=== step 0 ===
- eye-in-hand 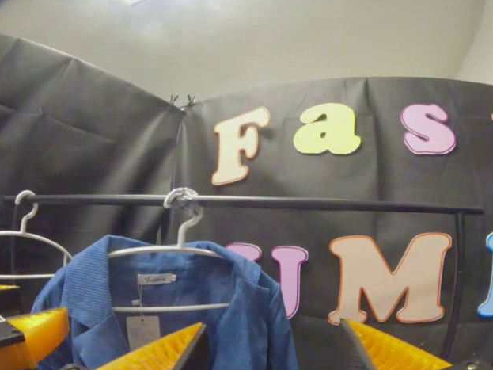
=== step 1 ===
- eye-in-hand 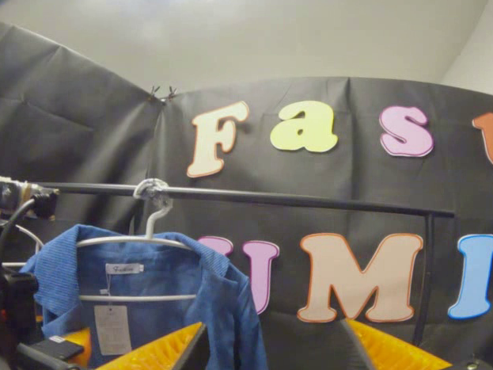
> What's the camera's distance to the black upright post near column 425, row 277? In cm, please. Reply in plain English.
It's 32.8 cm away.
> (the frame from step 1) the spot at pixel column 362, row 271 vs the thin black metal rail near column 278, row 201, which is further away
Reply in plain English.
The spot at pixel column 362, row 271, I'd say.
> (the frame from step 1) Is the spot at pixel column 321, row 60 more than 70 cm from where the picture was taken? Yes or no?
yes
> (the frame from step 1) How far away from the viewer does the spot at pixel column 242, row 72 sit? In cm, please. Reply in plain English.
The camera is 134.0 cm from the spot at pixel column 242, row 72.
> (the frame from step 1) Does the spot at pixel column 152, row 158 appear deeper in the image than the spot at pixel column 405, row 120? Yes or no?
yes
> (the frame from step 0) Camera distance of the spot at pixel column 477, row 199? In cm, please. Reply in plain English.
Looks like 54.0 cm.
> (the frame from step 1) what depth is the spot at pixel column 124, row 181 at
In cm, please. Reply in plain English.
The spot at pixel column 124, row 181 sits about 97.3 cm away.
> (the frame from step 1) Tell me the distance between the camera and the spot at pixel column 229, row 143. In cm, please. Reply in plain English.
I'd say 100.8 cm.
